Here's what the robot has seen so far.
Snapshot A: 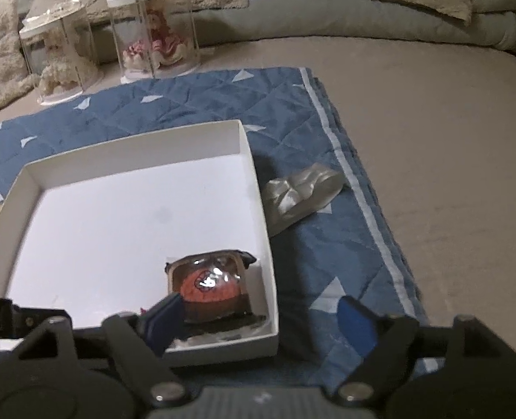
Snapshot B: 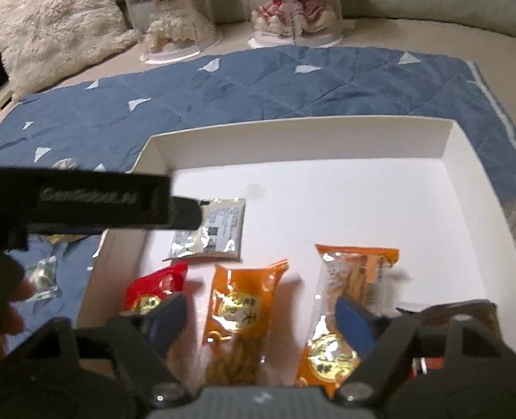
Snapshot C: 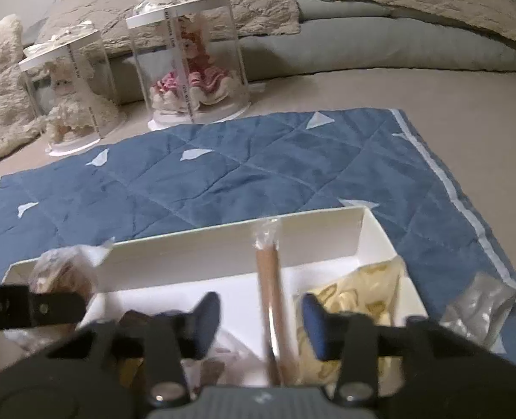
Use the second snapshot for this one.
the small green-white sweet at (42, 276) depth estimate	27.4 centimetres
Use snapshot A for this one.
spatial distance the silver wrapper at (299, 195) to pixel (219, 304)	14.9 centimetres
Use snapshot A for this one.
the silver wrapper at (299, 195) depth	33.4 centimetres
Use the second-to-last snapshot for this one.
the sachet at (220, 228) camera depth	28.7 centimetres
